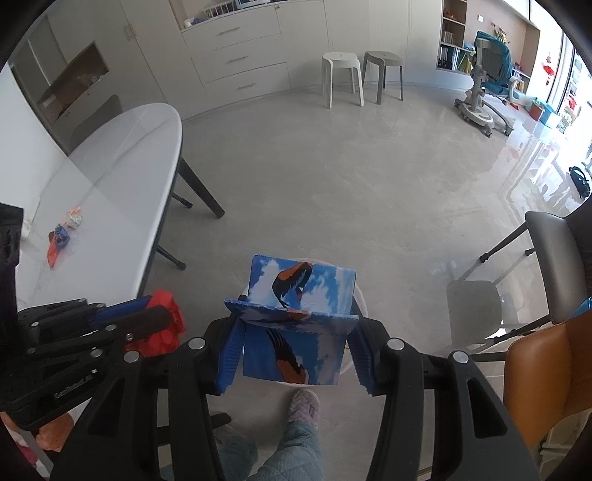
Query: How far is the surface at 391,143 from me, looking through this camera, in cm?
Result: 131.6 centimetres
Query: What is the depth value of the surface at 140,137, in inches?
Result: 16.8 inches
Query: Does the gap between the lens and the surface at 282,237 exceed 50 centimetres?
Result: Yes
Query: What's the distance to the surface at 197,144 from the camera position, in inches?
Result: 63.5 inches
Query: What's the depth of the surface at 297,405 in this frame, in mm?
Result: 696 millimetres
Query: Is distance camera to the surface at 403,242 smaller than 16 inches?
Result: No
